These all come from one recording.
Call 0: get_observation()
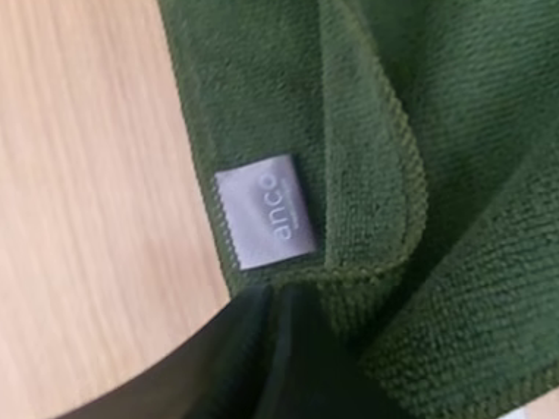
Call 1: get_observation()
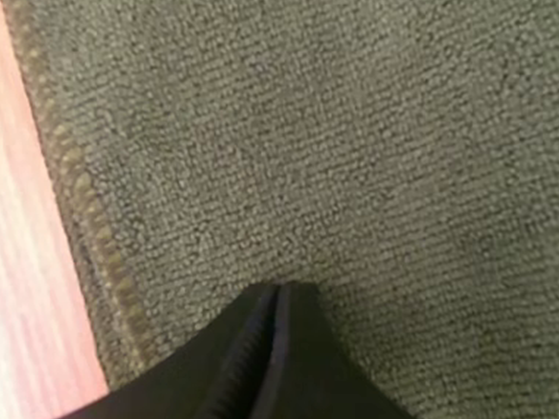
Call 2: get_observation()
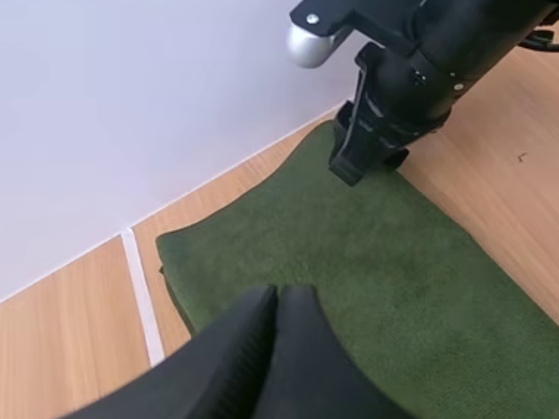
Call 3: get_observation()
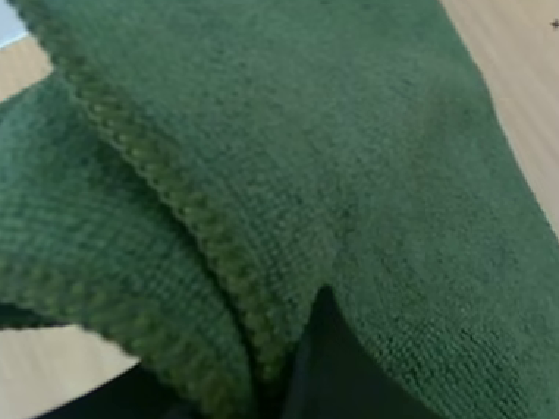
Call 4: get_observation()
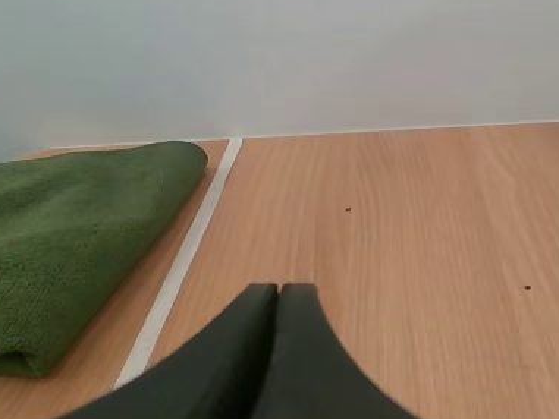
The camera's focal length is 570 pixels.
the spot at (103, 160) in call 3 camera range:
9.3 cm
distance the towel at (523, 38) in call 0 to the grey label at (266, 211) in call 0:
10.2 cm
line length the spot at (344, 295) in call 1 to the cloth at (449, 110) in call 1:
6.0 cm
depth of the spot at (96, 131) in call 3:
9.4 cm
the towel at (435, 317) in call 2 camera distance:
36.1 cm
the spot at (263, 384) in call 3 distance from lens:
9.4 cm
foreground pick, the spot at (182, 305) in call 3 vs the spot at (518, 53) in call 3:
the spot at (182, 305) in call 3
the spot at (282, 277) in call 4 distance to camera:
34.5 cm
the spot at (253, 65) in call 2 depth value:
45.6 cm
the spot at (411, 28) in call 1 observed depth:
15.5 cm
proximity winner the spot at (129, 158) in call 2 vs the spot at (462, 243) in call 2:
the spot at (462, 243) in call 2
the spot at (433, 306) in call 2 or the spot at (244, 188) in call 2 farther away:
the spot at (244, 188) in call 2
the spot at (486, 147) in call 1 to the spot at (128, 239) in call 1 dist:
10.5 cm
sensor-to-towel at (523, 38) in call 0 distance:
17.9 cm
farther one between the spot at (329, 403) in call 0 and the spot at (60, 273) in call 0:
the spot at (60, 273) in call 0
